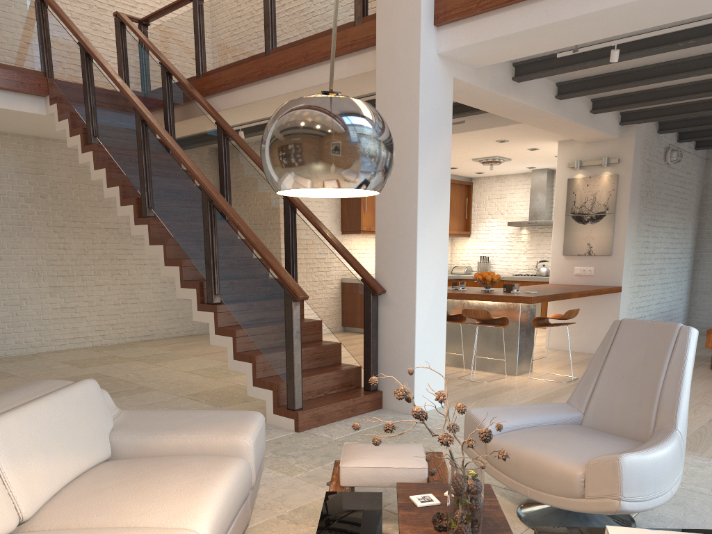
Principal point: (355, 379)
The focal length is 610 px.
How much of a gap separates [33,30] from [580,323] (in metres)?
7.43

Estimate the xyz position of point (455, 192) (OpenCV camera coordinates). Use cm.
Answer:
(195, -366, 1186)

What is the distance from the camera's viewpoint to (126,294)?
30.2 ft

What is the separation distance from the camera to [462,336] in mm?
7161

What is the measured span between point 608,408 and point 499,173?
9219 millimetres

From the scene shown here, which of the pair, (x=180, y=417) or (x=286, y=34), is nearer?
(x=180, y=417)

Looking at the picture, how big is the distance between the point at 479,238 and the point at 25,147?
8.05 metres

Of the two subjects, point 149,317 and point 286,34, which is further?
point 149,317

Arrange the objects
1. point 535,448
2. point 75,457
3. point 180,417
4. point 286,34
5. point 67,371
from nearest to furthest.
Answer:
1. point 75,457
2. point 535,448
3. point 180,417
4. point 286,34
5. point 67,371

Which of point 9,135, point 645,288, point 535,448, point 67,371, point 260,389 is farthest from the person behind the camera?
point 645,288

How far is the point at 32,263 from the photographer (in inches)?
322

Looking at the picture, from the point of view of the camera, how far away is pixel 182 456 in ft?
9.36

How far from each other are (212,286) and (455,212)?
7.92 meters

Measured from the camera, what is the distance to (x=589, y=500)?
2626 millimetres

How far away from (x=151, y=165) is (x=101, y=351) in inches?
148

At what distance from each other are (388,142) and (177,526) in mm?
1520

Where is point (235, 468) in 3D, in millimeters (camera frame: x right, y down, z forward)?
(-535, 394, 2687)

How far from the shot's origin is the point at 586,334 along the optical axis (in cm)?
827

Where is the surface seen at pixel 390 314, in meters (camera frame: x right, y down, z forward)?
(0.29, -0.56, 5.15)

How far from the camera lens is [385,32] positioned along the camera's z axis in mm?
4749

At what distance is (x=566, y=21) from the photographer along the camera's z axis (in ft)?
13.3

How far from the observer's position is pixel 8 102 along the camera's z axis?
21.3 ft

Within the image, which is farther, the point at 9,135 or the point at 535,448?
the point at 9,135
